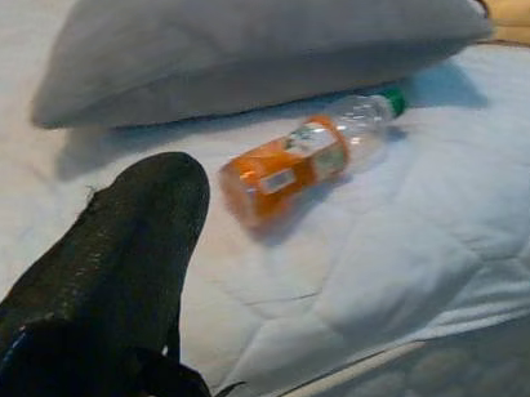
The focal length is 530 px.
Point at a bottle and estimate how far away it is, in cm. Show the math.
Location: (261, 181)
Edge pixels: (300, 126), (332, 178)
Apparent span = sqrt((332 - 300)**2 + (178 - 126)**2) = 61 px
Actual span ~ 4.6 cm
Distance = focal length * actual span / apparent span = 530 * 4.6 / 61 = 40.0 cm
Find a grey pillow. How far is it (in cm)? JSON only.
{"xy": [266, 18], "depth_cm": 44.1}
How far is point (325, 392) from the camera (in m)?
0.383
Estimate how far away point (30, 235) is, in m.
0.398
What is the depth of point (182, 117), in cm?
47.2
